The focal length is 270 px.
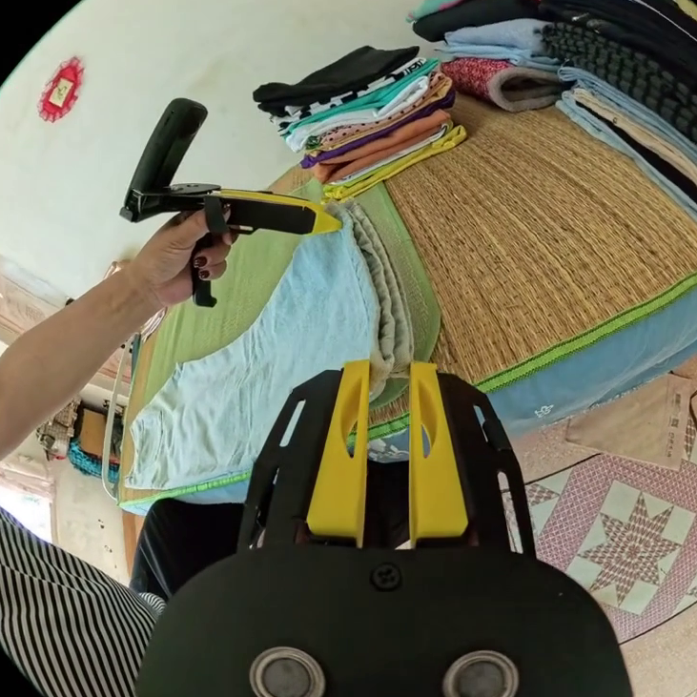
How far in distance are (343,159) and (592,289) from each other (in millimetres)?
503

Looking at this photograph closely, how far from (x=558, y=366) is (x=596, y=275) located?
12.1 cm

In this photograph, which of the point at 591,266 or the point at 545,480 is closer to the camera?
the point at 591,266

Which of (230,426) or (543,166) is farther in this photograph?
(230,426)

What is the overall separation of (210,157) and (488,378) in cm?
117.2

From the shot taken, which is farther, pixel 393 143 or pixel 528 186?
pixel 393 143

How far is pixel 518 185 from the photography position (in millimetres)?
323

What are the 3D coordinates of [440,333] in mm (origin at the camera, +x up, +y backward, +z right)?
(20, -309, 111)

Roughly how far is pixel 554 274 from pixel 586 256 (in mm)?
52

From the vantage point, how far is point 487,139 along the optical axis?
408mm

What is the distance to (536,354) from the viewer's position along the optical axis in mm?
228

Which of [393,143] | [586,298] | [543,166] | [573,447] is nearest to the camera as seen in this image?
[586,298]

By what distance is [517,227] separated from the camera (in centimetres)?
29.7

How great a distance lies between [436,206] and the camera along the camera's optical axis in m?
0.403

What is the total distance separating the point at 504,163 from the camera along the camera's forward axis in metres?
0.356

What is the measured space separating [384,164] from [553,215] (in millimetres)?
378

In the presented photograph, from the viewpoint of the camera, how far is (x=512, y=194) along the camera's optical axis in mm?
322

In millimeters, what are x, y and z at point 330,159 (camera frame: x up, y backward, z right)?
(386, -478, -48)

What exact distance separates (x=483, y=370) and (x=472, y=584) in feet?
0.829

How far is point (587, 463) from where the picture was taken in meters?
0.569

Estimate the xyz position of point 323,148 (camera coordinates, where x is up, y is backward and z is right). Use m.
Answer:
(0.396, -0.454, -0.061)

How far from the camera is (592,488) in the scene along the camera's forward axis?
53.1 cm

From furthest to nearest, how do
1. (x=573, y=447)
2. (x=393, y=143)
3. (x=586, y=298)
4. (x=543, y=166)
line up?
1. (x=573, y=447)
2. (x=393, y=143)
3. (x=543, y=166)
4. (x=586, y=298)
